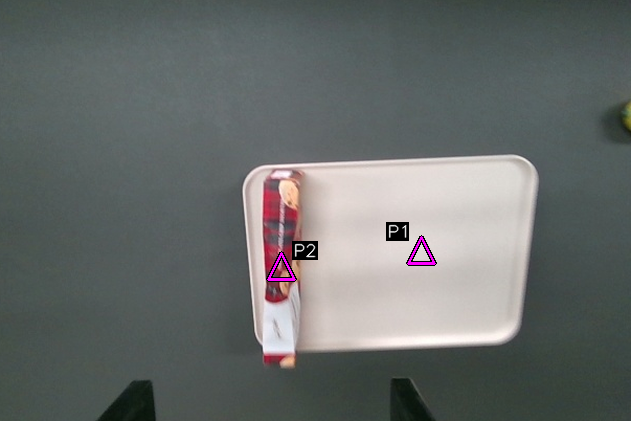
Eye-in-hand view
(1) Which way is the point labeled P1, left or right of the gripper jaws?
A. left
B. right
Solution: B.
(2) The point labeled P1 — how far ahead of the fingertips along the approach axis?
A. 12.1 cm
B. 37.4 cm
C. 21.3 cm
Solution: B.
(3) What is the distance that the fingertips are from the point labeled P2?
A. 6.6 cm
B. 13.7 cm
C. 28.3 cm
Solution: C.
